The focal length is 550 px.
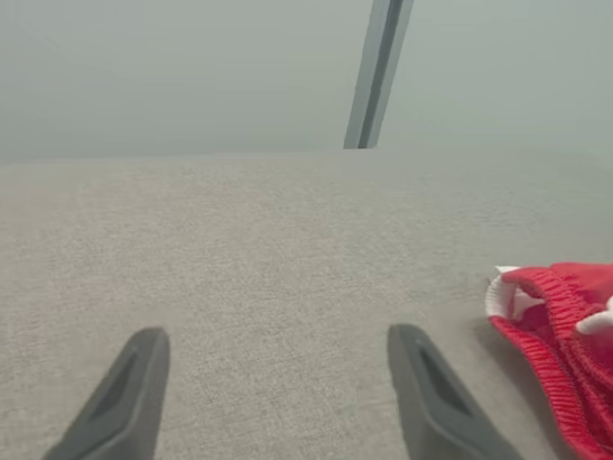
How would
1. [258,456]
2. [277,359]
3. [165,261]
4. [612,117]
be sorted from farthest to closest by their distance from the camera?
[612,117], [165,261], [277,359], [258,456]

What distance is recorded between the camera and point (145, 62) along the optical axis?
2.117ft

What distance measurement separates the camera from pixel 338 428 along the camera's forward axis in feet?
0.662

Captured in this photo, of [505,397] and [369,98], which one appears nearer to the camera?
[505,397]

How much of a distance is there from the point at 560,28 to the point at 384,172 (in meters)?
0.603

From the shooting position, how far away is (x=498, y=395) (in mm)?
232

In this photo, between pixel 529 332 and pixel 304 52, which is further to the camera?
pixel 304 52

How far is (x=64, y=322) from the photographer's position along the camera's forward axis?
0.731 ft

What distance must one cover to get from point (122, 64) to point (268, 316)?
0.489 meters

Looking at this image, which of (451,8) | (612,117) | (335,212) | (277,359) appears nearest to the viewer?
(277,359)

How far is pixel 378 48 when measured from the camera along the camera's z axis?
77.2cm

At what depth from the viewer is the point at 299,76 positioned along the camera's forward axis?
74.3 centimetres

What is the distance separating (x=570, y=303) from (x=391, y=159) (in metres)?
0.259

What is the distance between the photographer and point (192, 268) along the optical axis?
0.886 ft

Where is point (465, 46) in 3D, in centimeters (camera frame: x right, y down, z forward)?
(23.0, -26.6, 83.5)

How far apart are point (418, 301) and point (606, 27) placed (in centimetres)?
83.6

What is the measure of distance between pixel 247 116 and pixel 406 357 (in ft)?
2.220

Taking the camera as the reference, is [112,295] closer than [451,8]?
Yes

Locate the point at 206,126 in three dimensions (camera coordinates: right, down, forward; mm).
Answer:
(-130, -132, 719)

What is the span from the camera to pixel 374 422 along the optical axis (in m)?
0.207

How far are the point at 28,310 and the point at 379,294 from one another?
0.530 feet

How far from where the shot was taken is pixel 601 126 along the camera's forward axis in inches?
40.46

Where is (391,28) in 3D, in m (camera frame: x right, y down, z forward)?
(0.112, -0.267, 0.761)
